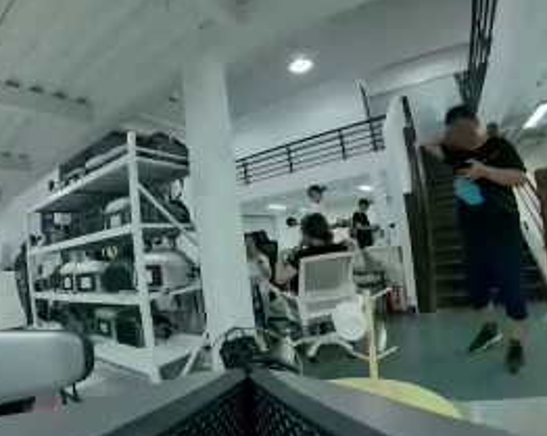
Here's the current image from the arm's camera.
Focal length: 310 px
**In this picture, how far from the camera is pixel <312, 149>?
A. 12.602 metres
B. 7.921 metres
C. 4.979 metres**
B

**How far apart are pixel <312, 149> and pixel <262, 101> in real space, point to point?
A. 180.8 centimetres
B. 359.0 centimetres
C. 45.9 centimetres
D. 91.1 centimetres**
A

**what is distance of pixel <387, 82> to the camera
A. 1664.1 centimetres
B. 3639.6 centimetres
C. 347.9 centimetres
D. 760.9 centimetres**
D

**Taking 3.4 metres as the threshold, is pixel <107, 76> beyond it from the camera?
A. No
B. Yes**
A

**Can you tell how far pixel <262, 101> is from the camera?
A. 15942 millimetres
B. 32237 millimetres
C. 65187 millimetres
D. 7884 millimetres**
D

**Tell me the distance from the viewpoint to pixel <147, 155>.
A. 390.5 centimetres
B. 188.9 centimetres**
B

